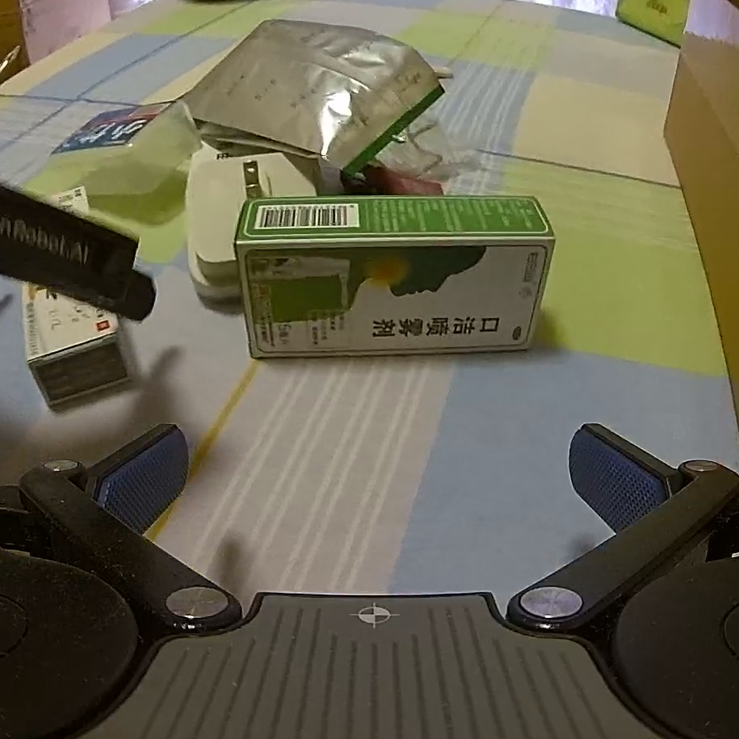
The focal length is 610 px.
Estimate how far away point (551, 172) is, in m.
0.370
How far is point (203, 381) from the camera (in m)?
0.230
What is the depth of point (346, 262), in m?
0.214
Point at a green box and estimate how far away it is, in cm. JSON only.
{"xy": [363, 273], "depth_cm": 21.7}
